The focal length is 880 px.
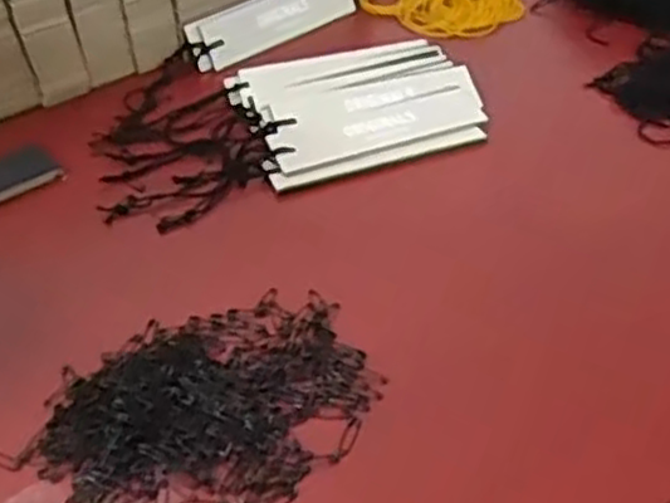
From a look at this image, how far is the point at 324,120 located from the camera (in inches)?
20.28

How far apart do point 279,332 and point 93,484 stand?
0.105 metres

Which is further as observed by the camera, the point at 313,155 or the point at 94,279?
the point at 313,155

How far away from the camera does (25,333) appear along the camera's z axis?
41.1cm

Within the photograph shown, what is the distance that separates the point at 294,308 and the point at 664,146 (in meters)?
0.241

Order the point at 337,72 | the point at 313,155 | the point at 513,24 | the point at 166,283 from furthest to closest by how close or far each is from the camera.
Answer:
the point at 513,24 → the point at 337,72 → the point at 313,155 → the point at 166,283

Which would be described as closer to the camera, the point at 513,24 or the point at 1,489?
the point at 1,489

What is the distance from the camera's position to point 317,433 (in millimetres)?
350

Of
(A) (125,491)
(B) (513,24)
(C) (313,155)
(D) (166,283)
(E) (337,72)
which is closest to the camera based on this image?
(A) (125,491)

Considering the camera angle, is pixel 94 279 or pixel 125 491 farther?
pixel 94 279

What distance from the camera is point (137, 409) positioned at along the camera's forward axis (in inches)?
13.99

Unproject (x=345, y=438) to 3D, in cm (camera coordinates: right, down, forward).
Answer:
(0.4, 7.4, 34.7)

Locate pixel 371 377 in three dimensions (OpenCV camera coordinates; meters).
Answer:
(0.015, 0.053, 0.372)

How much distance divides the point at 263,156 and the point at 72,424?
0.200m

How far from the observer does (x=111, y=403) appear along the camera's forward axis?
1.174 feet

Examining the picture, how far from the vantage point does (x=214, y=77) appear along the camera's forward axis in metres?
0.594

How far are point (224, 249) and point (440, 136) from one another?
15.0cm

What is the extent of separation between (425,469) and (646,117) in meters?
0.288

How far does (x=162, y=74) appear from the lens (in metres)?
0.581

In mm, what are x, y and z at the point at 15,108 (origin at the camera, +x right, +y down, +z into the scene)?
(-205, -92, 559)

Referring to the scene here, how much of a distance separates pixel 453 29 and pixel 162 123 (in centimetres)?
22.5

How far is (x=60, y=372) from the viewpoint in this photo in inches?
15.04

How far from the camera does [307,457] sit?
342 mm
